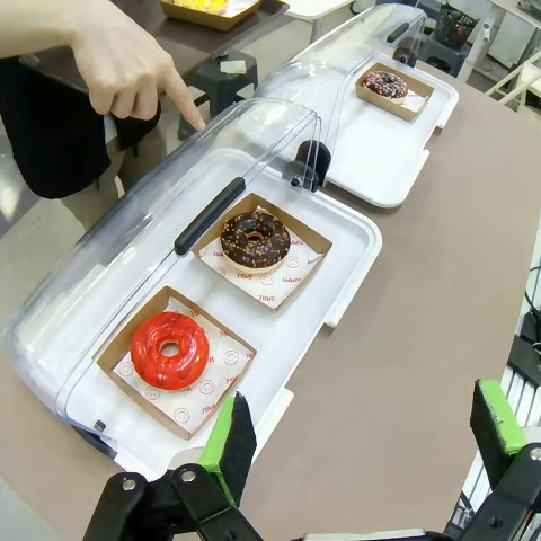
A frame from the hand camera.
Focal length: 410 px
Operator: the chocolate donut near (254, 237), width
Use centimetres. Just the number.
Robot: 8.9
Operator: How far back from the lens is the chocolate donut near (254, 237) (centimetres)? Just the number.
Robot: 52.9
